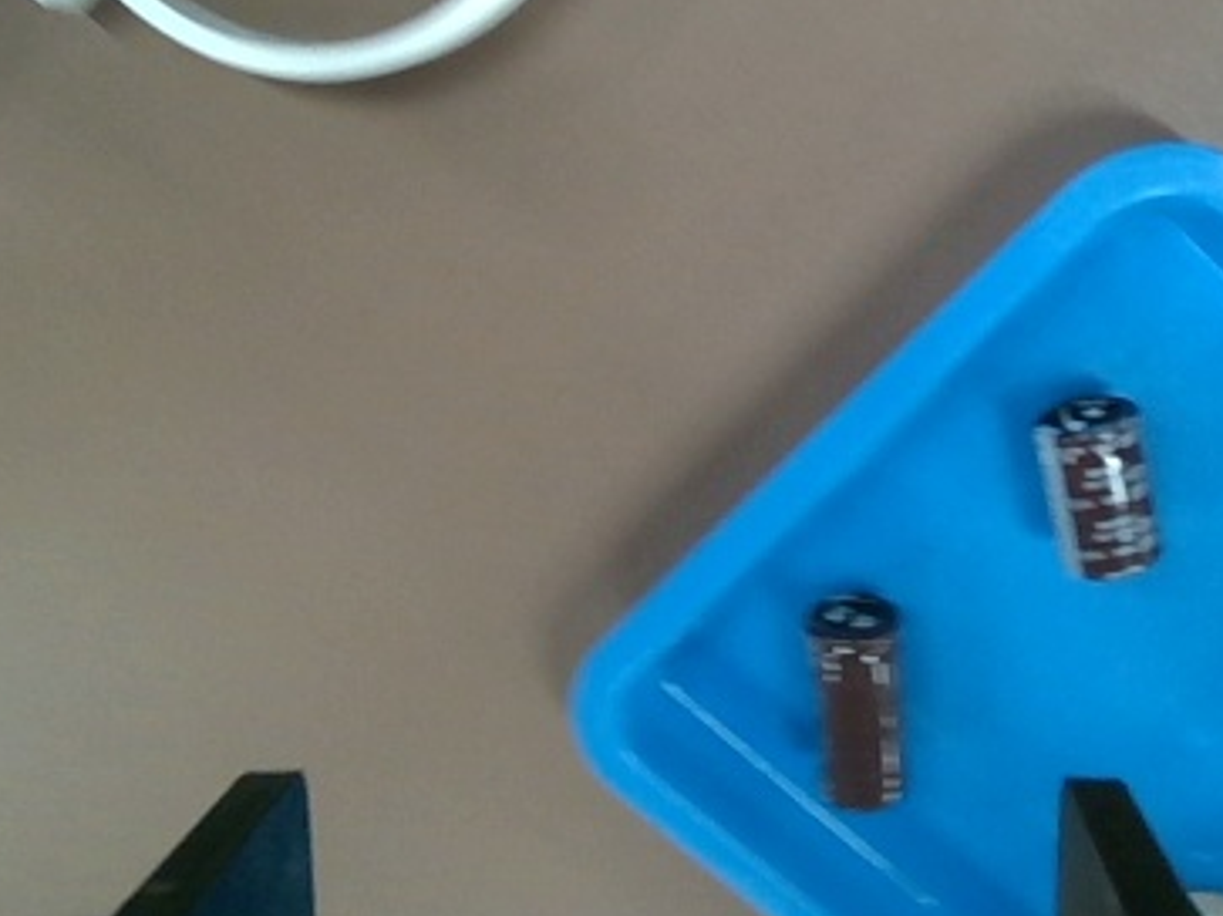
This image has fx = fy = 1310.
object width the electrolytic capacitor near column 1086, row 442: 2.9 cm
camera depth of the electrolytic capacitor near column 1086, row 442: 35.9 cm
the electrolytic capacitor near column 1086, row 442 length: 5.0 cm
